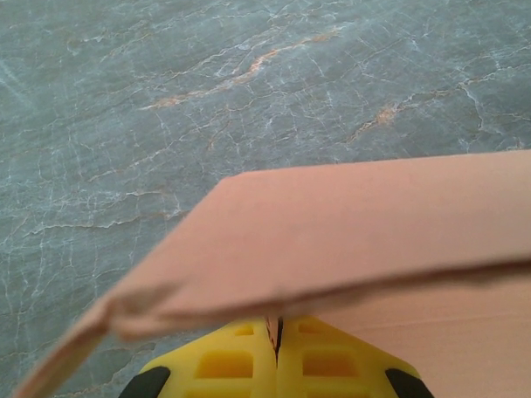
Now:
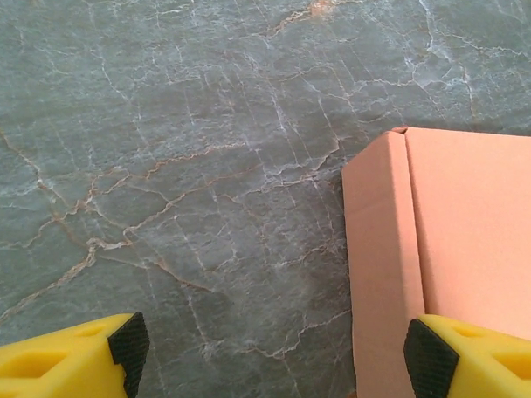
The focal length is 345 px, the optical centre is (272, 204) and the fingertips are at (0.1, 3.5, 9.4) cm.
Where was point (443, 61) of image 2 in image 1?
[495, 135]
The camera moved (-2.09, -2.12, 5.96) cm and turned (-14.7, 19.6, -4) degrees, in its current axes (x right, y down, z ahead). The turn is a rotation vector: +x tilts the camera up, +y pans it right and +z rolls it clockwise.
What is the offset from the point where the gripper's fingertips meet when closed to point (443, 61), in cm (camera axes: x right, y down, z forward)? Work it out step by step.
Same point in image 1: (495, 135)
Lens distortion: small
With the camera's turn undone = (495, 135) rotated by (14.7, -19.6, 4) degrees = (370, 65)
Shift in x = 370 − 443 = -73 px
Pixels from centre = 370 − 272 = 98 px
Depth = (focal length × move right − pixels from centre × move ahead) / shift = (345 × (-2.09) − 98 × 5.96) / (-73) = (-721.05 − 584.08) / (-73) = -1305.13 / (-73) = 17.9 cm
Right of the camera = (x − centre x) × depth / focal length = (443 − 272) × 17.9 / 345 = 8.9 cm
Down from the camera = (y − centre y) × depth / focal length = (61 − 204) × 17.9 / 345 = -7.4 cm
From the fingertips = (right, down, depth) − fingertips = (8.9, -7.4, 17.9) − (0.1, 3.5, 9.4) = (8.8, -10.9, 8.5) cm
Would closing now pinch that exact spot? no
